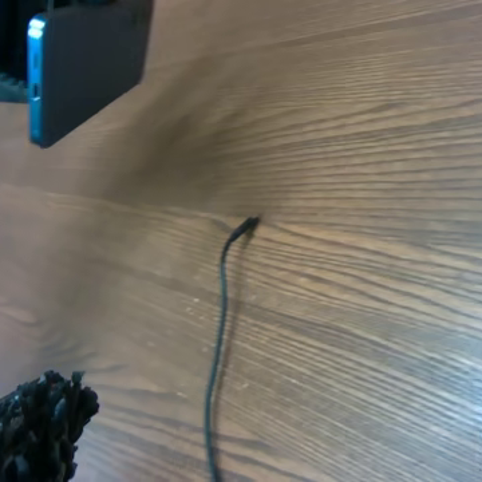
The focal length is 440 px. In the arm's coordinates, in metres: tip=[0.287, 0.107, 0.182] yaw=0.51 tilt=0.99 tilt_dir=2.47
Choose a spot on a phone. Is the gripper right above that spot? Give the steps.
Phone: pixel (85, 60)
Where the gripper would land: (463, 433)
Gap right in the image ≈ -0.157 m
Gap up in the image ≈ 0.203 m
Image right, in the arm's axes = (cos(yaw), sin(yaw)) = (cos(0.51), sin(0.51)) = (0.873, 0.488)
Image up, in the arm's axes = (-sin(yaw), cos(yaw)) = (-0.488, 0.873)
Move = gap right * image right + gap up * image up = -0.157 * (0.873, 0.488) + 0.203 * (-0.488, 0.873) = (-0.236, 0.101) m
Target = tip + move = (0.287, 0.107) + (-0.236, 0.101) = (0.051, 0.208) m
Distance to move = sqrt((-0.236)^2 + 0.101^2) = 0.257 m
Lined up (within 0.02 m)? 0.257 >= 0.02, so no
